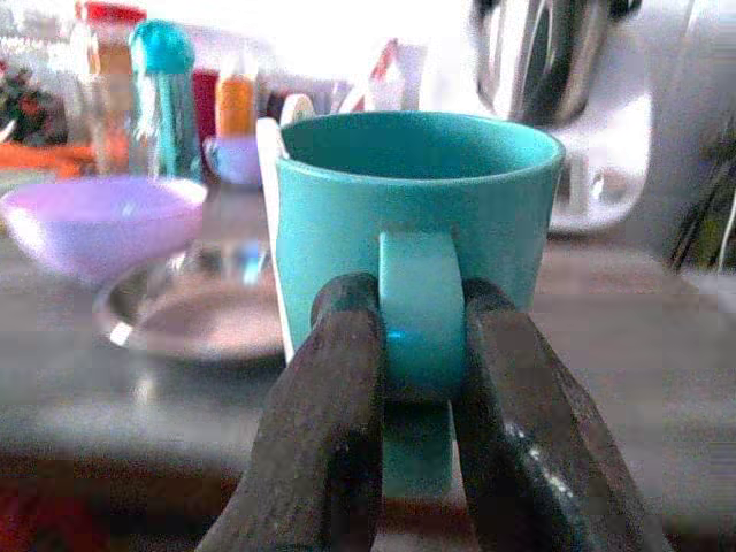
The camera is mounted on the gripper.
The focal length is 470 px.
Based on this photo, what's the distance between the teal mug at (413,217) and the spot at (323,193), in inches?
0.7 inches
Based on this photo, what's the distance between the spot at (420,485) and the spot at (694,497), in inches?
9.1 inches
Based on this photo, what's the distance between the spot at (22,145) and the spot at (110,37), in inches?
8.8 inches
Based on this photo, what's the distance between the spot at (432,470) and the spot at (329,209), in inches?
2.2 inches
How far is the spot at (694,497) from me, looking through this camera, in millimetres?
243 millimetres
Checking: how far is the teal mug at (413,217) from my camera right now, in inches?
3.6 inches
